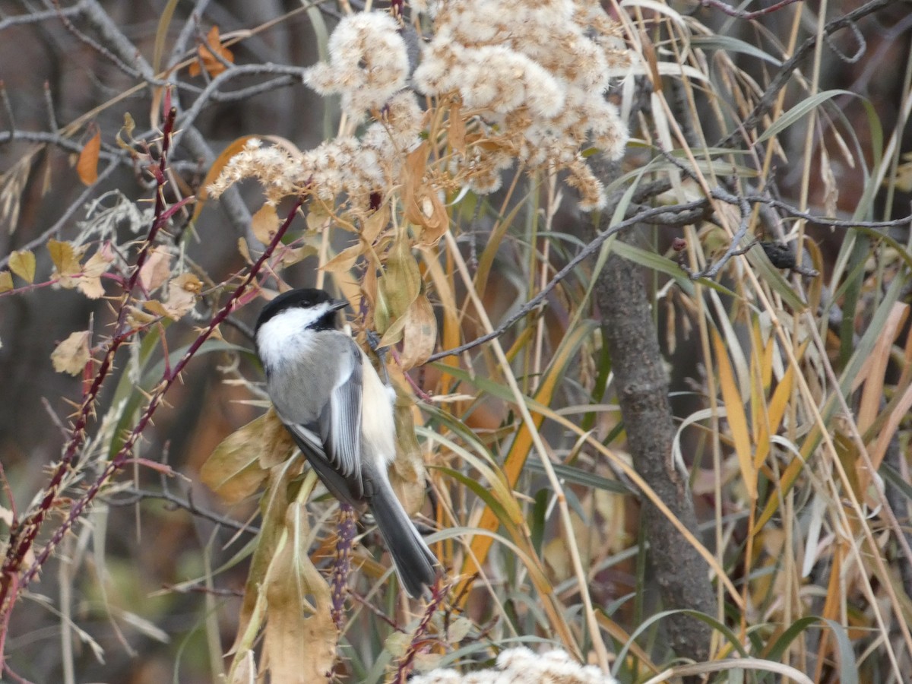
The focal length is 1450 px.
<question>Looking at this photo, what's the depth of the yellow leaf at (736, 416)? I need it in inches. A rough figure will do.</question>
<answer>24in.</answer>
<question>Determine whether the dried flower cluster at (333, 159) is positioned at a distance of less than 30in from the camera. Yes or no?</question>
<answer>Yes.</answer>
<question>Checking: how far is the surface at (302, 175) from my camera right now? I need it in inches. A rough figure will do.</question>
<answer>20in.</answer>
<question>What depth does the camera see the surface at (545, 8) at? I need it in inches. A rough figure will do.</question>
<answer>20in.</answer>
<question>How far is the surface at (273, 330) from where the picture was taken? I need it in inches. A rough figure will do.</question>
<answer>29in.</answer>
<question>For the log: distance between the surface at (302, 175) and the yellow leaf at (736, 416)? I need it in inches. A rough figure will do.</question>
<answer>9in.</answer>
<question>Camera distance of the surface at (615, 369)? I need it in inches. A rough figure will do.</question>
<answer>28in.</answer>
